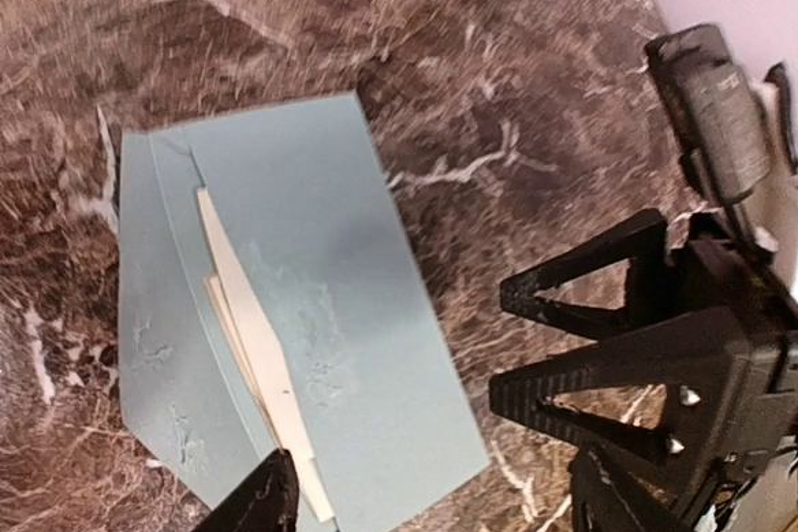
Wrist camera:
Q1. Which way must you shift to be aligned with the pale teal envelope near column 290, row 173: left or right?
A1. left

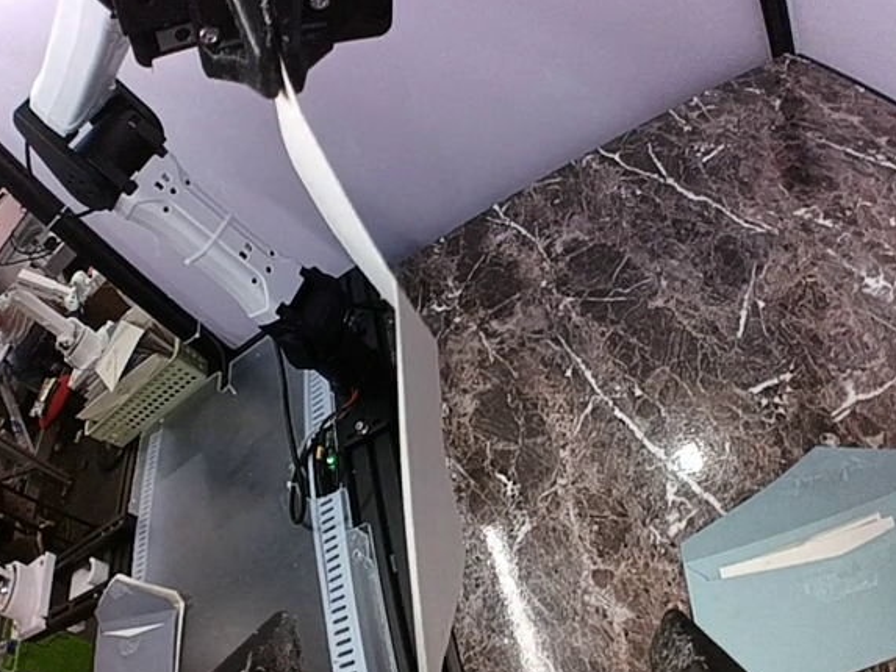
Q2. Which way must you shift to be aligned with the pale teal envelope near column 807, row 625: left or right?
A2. right

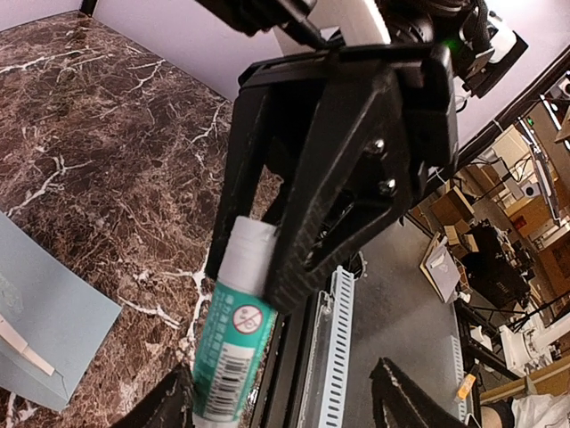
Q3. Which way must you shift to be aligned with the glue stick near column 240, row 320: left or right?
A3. left

